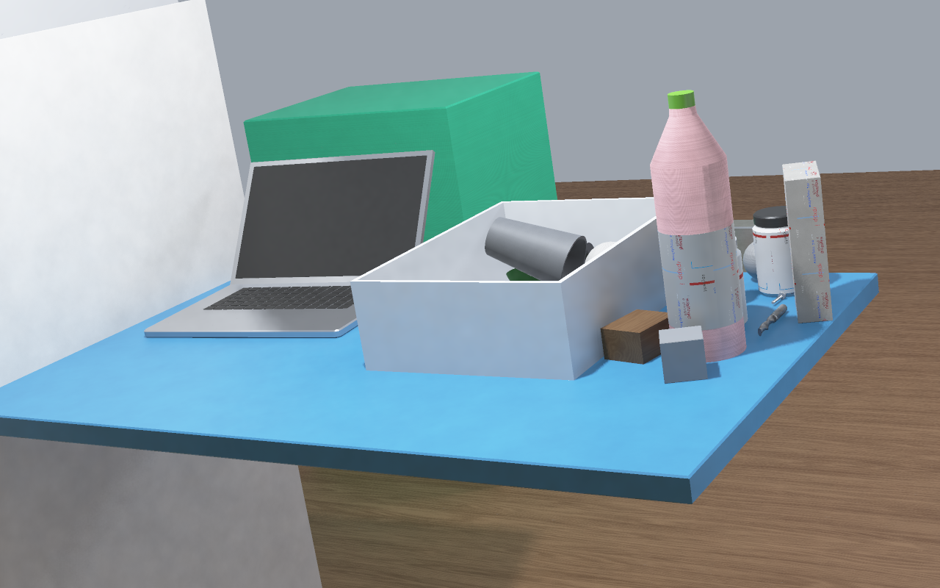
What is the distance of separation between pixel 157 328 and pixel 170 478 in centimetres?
29.4

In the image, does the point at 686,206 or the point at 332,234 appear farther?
the point at 332,234

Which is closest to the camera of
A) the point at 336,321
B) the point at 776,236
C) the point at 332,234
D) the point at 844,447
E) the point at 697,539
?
the point at 776,236

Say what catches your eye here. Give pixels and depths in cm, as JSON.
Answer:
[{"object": "bottle", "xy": [697, 231], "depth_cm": 159.3}]

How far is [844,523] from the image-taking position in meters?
3.060

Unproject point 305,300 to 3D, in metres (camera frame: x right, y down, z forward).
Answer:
(-0.252, 0.010, 2.138)

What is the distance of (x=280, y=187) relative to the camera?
232.4 cm

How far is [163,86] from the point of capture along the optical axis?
88.56 inches

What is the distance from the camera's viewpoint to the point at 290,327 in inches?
79.04

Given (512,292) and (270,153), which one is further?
(270,153)

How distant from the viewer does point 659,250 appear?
1.853 metres

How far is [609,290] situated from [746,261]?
27.2 cm

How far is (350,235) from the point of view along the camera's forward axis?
2232 millimetres

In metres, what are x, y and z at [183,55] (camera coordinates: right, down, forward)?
(-0.468, -0.390, 2.288)

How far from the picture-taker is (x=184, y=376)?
1.897m

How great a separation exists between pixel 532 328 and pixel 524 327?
11 mm

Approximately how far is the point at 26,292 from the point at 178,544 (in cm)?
51.9

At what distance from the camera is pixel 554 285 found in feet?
5.314
